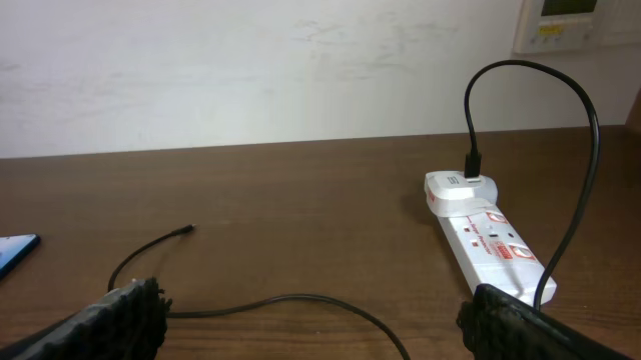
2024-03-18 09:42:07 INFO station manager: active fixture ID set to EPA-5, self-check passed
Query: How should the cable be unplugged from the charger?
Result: Grip the connector, not the cord
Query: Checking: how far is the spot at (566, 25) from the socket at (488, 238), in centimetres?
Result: 40.8 cm
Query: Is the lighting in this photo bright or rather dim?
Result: Rather dim
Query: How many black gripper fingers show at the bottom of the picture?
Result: Two
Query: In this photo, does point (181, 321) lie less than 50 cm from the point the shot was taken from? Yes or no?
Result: Yes
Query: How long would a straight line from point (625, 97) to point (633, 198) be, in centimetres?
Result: 27.5 cm
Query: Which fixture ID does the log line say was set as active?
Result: The active fixture ID was set to EPA-5.
